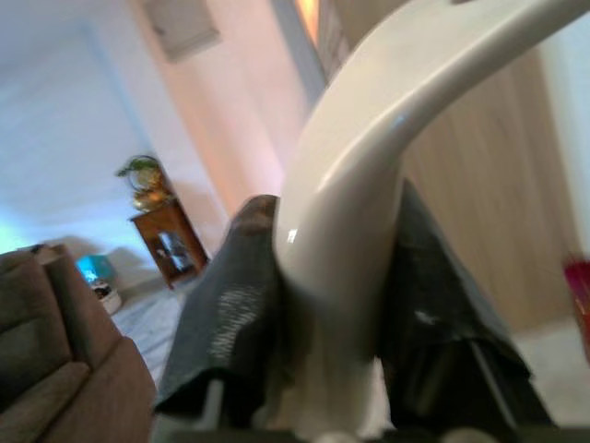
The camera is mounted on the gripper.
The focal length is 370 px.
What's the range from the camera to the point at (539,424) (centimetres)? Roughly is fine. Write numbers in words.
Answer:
Eight centimetres
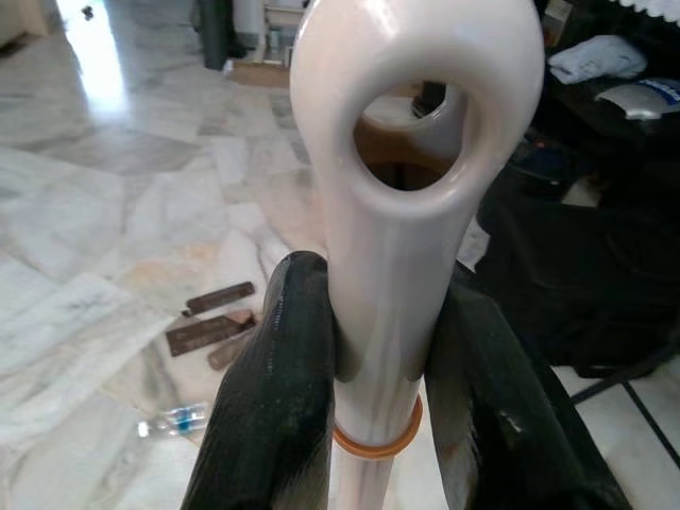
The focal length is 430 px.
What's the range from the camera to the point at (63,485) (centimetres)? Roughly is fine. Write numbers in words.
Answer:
Seventy-seven centimetres
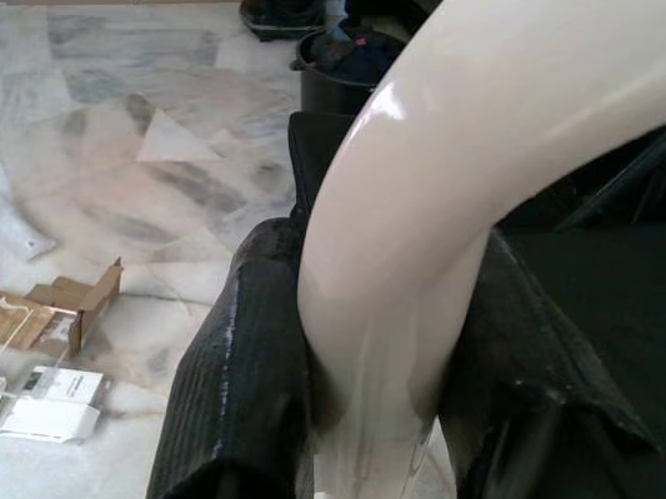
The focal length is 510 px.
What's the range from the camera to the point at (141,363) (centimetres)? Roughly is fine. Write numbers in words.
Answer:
Eighty-six centimetres
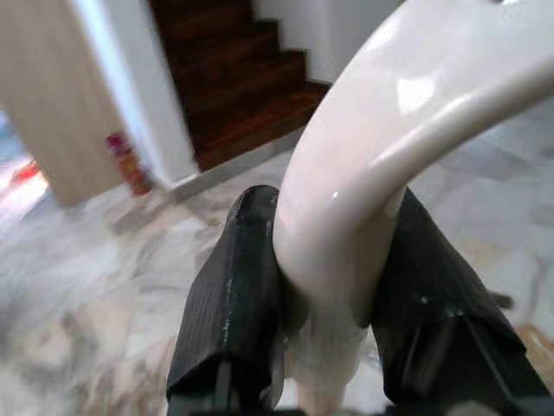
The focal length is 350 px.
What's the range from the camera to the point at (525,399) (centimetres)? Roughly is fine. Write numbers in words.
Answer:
Nine centimetres
